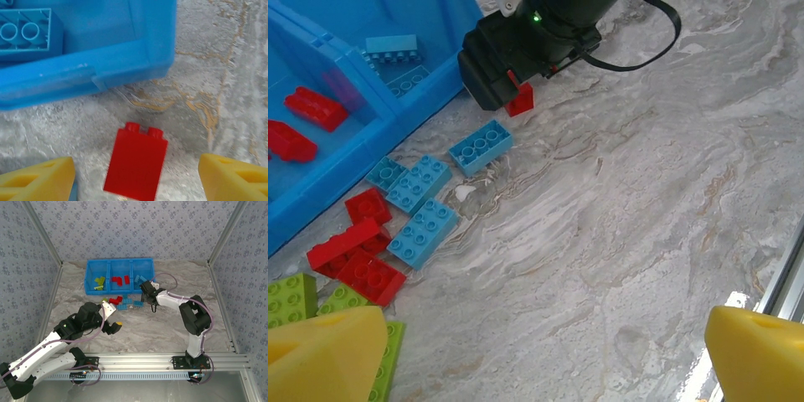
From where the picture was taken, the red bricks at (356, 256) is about 0.295 m away.
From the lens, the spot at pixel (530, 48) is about 0.276 m away.
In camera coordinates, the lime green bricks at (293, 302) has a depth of 0.277 m.
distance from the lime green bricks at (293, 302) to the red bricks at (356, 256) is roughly 0.060 m
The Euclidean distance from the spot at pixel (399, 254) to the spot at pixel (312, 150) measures 0.176 m.
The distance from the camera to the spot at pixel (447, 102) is 0.377 m.
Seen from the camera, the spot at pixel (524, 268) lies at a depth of 0.311 m.
